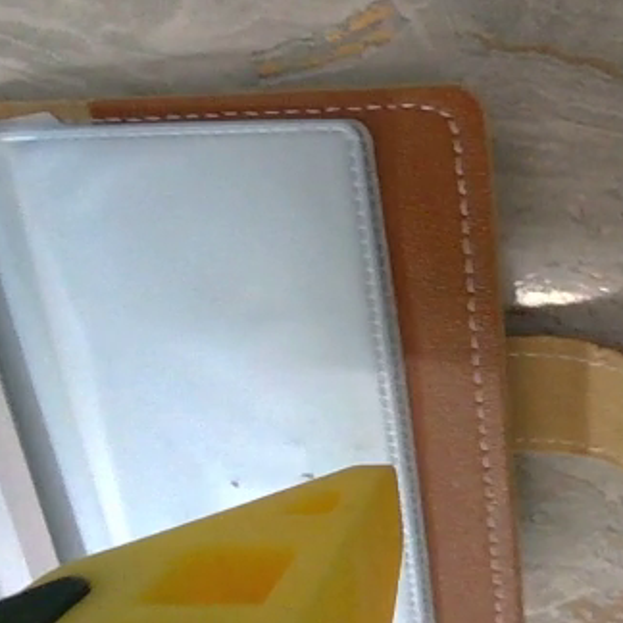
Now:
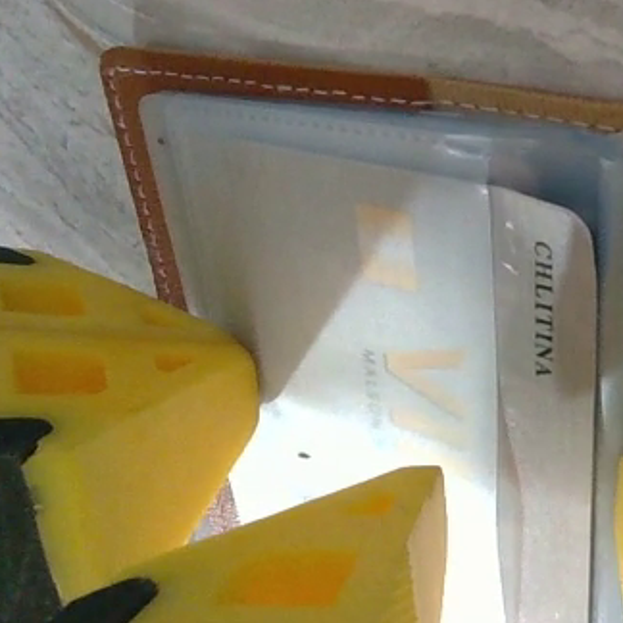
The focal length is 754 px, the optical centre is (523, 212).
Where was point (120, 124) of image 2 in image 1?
out of view
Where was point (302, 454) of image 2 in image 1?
out of view
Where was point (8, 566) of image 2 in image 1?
out of view
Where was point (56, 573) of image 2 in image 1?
out of view
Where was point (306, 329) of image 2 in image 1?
out of view
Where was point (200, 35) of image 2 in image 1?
out of view
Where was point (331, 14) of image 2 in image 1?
out of view
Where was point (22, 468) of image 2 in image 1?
out of view
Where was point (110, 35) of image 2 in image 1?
out of view
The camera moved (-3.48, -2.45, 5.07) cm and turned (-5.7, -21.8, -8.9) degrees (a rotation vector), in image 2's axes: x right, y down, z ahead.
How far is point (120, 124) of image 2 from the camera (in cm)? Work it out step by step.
Match in image 1: out of view, so can't triangulate
Depth: about 12.0 cm
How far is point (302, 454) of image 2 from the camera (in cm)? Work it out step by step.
Match in image 1: out of view, so can't triangulate
Depth: about 12.1 cm
